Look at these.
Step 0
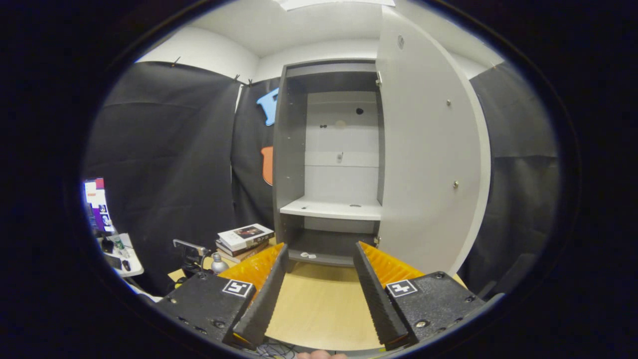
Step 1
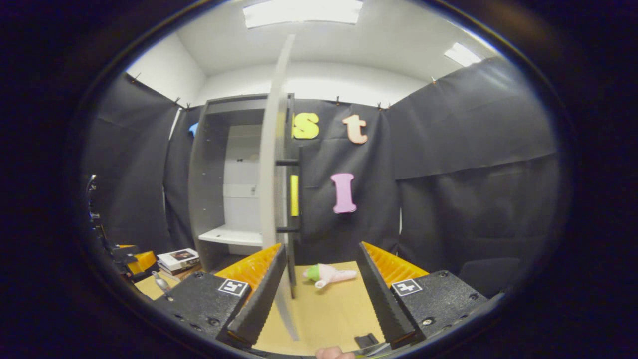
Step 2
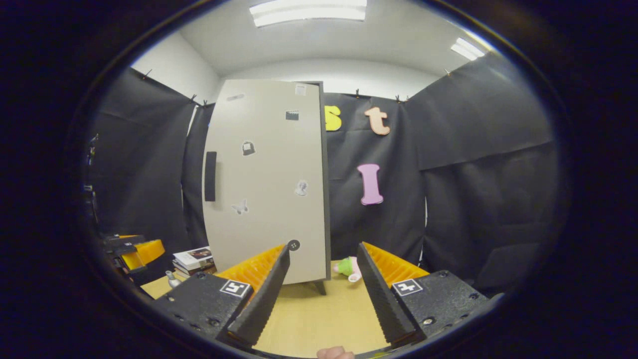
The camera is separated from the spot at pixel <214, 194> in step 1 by 65.1 cm.
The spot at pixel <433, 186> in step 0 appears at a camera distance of 16.2 cm.
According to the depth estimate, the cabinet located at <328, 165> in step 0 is 77.3 cm from the camera.
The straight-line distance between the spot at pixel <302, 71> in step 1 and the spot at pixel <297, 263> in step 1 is 204.3 cm.
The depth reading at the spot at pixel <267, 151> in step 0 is 106.7 cm.
